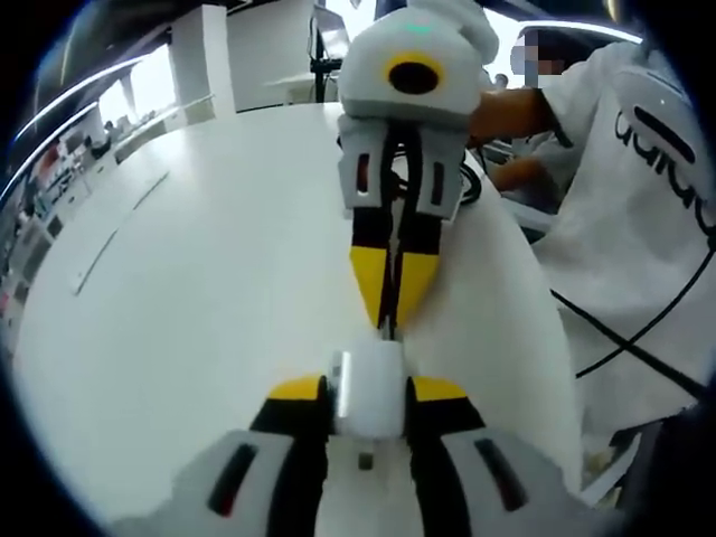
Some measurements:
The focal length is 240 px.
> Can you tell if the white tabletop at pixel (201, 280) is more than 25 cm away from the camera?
No
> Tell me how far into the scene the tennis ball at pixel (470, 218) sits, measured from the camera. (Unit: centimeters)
Not found
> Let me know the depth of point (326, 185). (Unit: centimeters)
Approx. 25.6 cm
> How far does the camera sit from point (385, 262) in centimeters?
Approx. 13.3 cm
